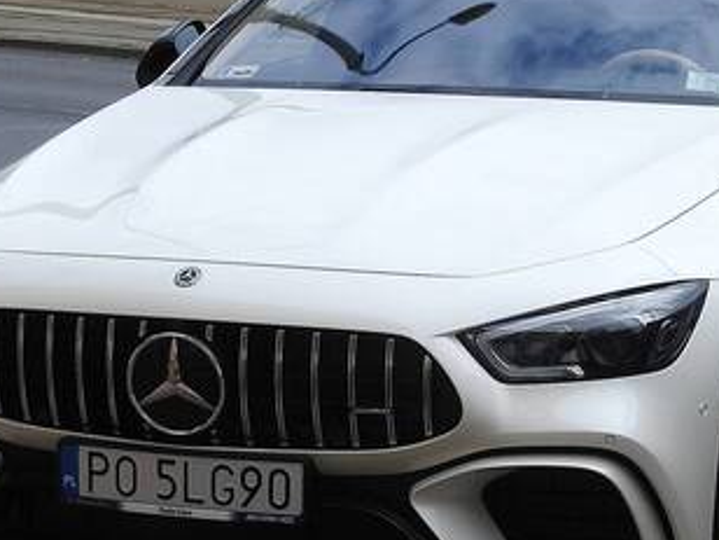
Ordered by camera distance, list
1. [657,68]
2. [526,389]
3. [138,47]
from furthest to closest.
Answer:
[138,47] > [657,68] > [526,389]

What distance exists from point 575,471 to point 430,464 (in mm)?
270

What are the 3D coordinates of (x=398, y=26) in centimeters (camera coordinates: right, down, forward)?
(9, -59, 649)

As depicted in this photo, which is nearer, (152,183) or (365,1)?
(152,183)

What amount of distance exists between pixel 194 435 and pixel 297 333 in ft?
0.91

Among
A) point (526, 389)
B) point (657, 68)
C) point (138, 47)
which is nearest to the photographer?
point (526, 389)

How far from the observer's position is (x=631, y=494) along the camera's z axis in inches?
195

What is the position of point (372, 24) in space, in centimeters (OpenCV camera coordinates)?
(3, -60, 653)

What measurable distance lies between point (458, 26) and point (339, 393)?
5.68 feet

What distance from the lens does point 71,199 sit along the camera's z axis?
554cm

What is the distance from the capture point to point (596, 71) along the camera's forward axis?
6.21 metres

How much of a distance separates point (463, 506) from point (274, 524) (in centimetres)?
35

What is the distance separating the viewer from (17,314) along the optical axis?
17.0 feet

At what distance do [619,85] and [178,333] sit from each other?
5.16 feet

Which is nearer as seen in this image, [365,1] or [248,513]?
[248,513]

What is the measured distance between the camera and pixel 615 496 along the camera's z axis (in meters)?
4.95

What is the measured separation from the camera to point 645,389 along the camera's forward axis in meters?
4.96

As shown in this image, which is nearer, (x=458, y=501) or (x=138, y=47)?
(x=458, y=501)

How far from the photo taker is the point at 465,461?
4904mm

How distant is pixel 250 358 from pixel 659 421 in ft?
2.53

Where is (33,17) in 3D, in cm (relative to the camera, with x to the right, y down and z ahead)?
(-333, -258, 2747)

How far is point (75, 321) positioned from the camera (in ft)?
16.8

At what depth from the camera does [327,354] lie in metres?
4.93
